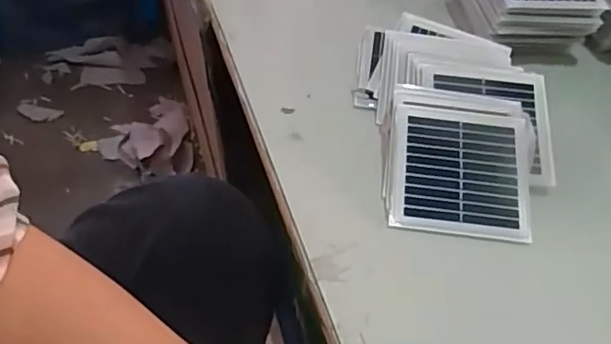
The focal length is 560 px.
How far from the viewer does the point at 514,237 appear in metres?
0.376

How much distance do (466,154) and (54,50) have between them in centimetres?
170.9

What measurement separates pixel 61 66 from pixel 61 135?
0.353 m

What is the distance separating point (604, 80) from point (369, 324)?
15.25 inches

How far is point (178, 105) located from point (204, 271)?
134.6 centimetres

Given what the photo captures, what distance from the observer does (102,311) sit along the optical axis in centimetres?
27.5

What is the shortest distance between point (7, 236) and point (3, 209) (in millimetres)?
14

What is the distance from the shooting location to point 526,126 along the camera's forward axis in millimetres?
418

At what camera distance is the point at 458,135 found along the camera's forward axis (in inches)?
16.06

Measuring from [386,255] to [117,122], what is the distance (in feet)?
4.510

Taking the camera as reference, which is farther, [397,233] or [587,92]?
[587,92]

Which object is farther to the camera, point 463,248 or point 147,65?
point 147,65

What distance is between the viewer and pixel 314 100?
18.40 inches

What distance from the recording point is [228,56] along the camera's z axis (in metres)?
0.509

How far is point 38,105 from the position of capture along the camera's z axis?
63.31 inches

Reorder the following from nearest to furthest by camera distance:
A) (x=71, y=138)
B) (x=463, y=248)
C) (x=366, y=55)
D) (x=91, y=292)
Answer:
(x=91, y=292) < (x=463, y=248) < (x=366, y=55) < (x=71, y=138)

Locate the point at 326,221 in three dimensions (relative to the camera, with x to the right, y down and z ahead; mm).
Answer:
(14, 33, 376)

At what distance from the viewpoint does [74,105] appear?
5.385ft

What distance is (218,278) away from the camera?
0.398 metres

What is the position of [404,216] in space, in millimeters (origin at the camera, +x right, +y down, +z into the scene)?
(67, 30, 379)

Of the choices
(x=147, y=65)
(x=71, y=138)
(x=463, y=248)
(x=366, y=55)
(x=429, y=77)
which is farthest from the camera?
(x=147, y=65)

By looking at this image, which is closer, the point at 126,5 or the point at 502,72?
the point at 502,72

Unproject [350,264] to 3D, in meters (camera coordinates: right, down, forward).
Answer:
(0.028, 0.058, 0.353)
